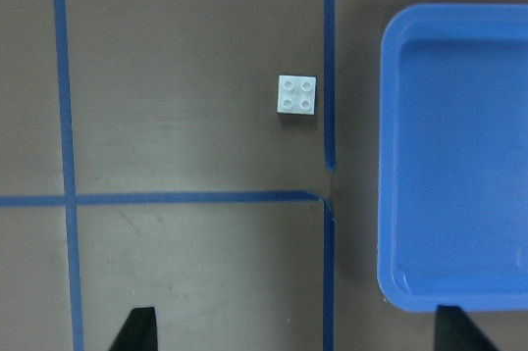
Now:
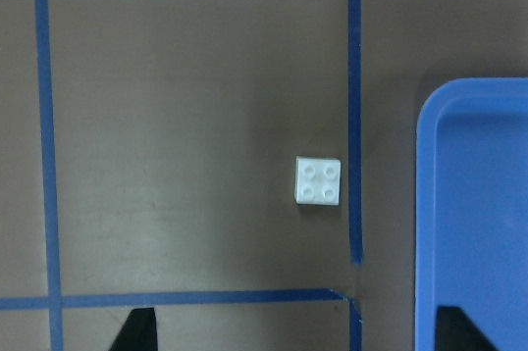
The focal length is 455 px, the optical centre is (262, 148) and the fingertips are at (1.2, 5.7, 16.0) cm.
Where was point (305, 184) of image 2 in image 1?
[285, 96]
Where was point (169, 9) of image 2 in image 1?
out of view
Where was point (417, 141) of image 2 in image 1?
[381, 60]
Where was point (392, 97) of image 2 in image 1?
[361, 23]
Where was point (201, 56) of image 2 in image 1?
out of view
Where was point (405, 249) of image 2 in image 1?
[372, 158]
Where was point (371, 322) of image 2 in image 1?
[342, 220]
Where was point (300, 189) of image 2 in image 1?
[281, 101]
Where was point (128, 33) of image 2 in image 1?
out of view
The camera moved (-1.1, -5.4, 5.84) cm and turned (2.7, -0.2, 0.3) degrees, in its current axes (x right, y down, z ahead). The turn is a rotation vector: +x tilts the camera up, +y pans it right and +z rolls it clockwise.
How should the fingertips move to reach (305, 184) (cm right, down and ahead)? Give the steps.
In image 1: (285, 96)
Lens distortion: small
Without the rotation = (285, 96) rotated by (-2.7, 0.2, -0.3) degrees = (286, 117)
Shift in y = 117 − 184 = -67 px
Pixels from centre = 117 − 148 = -31 px
Depth = (focal length × move down − pixels from centre × move ahead) ÷ shift = (455 × (-5.4) − (-31) × 5.84) ÷ (-67) = (-2457 − (-181.04)) ÷ (-67) = -2275.96 ÷ (-67) = 34.0 cm
Right of the camera = (x − centre x) × depth ÷ focal length = (305 − 262) × 34.0 ÷ 455 = 3.2 cm
Down from the camera = (y − centre y) × depth ÷ focal length = (184 − 148) × 34.0 ÷ 455 = 2.7 cm
From the fingertips = (right, down, depth) − fingertips = (3.2, 2.7, 34.0) − (1.2, 5.7, 16.0) = (2.0, -3.0, 18.0) cm
Between the fingers? no
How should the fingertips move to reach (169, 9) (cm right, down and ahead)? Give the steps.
In image 1: out of view, so can't triangulate
Estimated depth ≈ 35.1 cm
Right of the camera = (x − centre x) × depth ÷ focal length = (169 − 262) × 35.1 ÷ 455 = -7.2 cm
Down from the camera = (y − centre y) × depth ÷ focal length = (9 − 148) × 35.1 ÷ 455 = -10.7 cm
From the fingertips = (right, down, depth) − fingertips = (-7.2, -10.7, 35.1) − (1.2, 5.7, 16.0) = (-8.4, -16.4, 19.1) cm
Between the fingers? no
